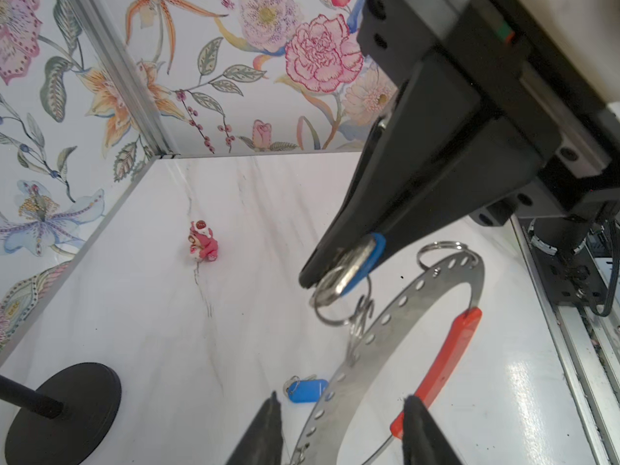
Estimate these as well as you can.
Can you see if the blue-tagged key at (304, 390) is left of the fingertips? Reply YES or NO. YES
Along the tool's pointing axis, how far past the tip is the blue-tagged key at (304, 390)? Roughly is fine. Close to 0.20 meters.
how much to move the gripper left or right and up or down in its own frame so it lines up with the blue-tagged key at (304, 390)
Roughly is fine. It's 0.04 meters to the left and 0.23 meters down.
